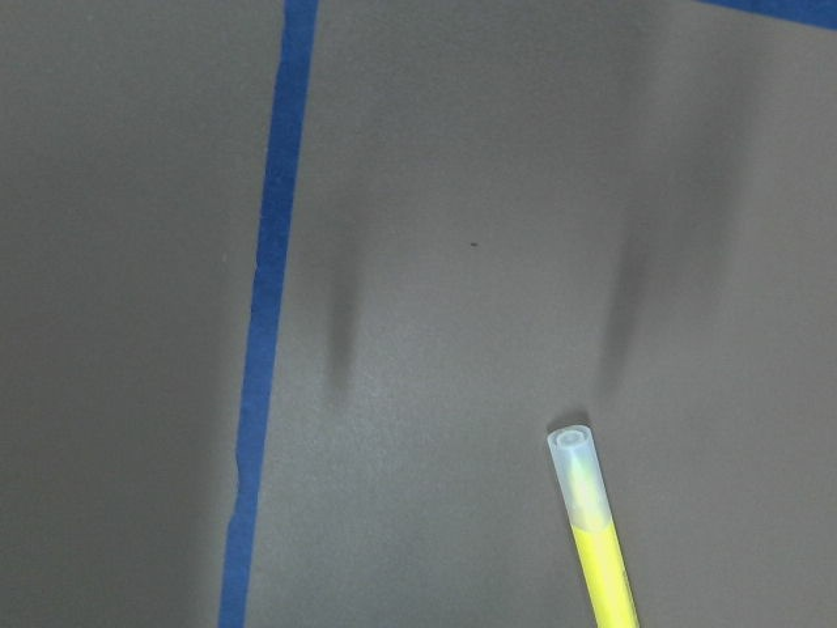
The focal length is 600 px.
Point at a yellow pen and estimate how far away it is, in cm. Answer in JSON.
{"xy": [573, 457], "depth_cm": 21.9}
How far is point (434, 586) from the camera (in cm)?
24.2
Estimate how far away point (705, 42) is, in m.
0.191
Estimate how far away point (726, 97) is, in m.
0.196
